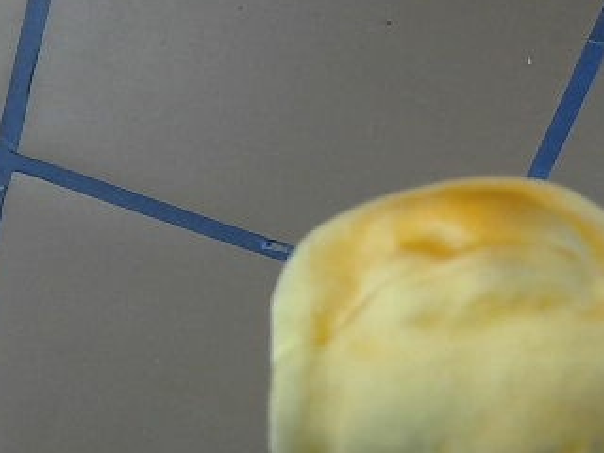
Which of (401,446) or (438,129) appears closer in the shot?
(401,446)

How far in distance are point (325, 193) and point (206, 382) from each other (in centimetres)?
12.8

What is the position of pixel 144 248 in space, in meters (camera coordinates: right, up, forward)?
(-0.078, -0.010, 0.454)

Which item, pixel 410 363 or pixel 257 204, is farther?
pixel 257 204

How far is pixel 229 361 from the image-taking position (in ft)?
1.560

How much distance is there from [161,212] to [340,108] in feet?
0.345

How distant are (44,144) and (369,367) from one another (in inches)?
13.25

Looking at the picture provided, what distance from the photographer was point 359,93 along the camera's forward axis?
1.329 feet

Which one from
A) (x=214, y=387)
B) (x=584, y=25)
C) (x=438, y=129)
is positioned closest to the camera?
(x=584, y=25)

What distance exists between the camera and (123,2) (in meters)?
0.403

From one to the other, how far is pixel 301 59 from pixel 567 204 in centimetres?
26.5

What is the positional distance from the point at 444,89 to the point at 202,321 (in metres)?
0.175

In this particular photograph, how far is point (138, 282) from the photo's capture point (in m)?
0.463

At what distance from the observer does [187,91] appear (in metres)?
0.416

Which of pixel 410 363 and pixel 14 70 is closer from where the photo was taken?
pixel 410 363

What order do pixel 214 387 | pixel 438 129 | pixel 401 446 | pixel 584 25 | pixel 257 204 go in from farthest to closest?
pixel 214 387
pixel 257 204
pixel 438 129
pixel 584 25
pixel 401 446

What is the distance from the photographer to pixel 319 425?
0.450 feet

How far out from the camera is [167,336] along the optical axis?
474 mm

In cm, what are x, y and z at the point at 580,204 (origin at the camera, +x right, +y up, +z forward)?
(5.0, 0.4, 15.5)

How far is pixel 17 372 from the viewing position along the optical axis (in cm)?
49.6

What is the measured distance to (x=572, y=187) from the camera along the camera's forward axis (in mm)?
410

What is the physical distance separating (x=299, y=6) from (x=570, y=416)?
29.7cm

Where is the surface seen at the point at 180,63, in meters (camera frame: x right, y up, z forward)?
(-0.056, 0.076, 0.411)
